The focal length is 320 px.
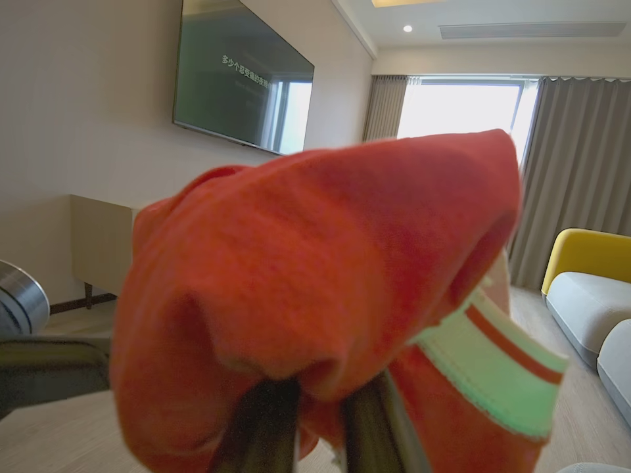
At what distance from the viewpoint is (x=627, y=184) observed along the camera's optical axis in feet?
9.074

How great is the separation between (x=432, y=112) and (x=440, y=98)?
0.539 feet

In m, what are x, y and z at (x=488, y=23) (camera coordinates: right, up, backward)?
(1.579, 1.947, -2.927)

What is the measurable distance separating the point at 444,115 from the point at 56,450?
3.819m

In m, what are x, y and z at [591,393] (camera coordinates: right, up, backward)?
(1.084, -0.618, -1.240)

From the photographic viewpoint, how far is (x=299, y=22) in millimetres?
2382

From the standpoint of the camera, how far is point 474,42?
3.210 metres

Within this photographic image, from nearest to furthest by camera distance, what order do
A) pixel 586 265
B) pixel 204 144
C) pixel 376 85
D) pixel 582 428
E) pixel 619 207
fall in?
pixel 582 428 < pixel 204 144 < pixel 586 265 < pixel 619 207 < pixel 376 85

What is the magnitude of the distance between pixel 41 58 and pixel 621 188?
402.8 centimetres

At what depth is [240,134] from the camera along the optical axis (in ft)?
6.427

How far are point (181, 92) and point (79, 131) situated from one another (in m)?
0.489

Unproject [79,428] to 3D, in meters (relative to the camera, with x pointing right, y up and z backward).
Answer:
(-0.579, -0.472, -0.789)

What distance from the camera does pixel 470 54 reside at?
127.36 inches

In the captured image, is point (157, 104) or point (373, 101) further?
point (373, 101)

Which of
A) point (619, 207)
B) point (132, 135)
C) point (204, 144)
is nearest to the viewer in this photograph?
point (132, 135)

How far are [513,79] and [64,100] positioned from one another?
11.905 feet

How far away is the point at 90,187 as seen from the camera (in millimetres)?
1354

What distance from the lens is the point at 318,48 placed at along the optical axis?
2.642 meters

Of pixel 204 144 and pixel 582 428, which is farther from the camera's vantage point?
pixel 204 144

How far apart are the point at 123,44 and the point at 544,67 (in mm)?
3428

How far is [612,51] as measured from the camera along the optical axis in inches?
107.43

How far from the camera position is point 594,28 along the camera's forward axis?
104.14 inches

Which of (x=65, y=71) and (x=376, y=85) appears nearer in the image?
(x=65, y=71)
